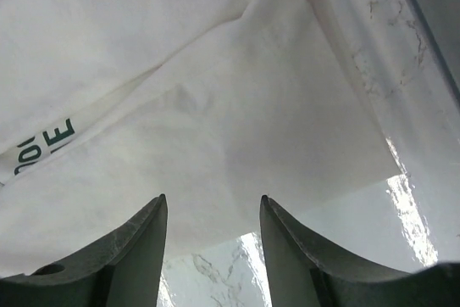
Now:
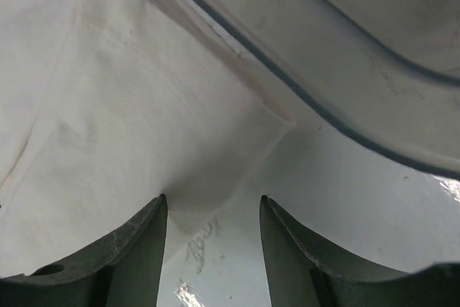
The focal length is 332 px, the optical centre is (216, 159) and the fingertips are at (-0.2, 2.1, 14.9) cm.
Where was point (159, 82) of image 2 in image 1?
[290, 87]
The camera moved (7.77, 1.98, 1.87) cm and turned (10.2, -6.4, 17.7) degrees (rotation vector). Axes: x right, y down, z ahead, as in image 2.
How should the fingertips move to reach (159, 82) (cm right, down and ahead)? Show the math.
Match in image 1: (290, 87)
Lens distortion: small
Corrected for the turn = (290, 87) rotated by (-10.2, 6.4, -17.7) degrees = (310, 121)
Parallax in x = 310 − 159 = 151 px
Pixels from centre = 310 − 216 = 94 px
Depth = (focal length × move right − pixels from centre × move ahead) ÷ parallax = (332 × 7.77 − 94 × 1.87) ÷ 151 = (2579.64 − 175.78) ÷ 151 = 2403.86 ÷ 151 = 15.9 cm
Right of the camera = (x − centre x) × depth ÷ focal length = (159 − 216) × 15.9 ÷ 332 = -2.7 cm
Down from the camera = (y − centre y) × depth ÷ focal length = (82 − 159) × 15.9 ÷ 332 = -3.7 cm
Offset = (right, down, depth) − fingertips = (-2.7, -3.7, 15.9) − (-0.2, 2.1, 14.9) = (-2.5, -5.8, 1.0) cm
Between the fingers? no
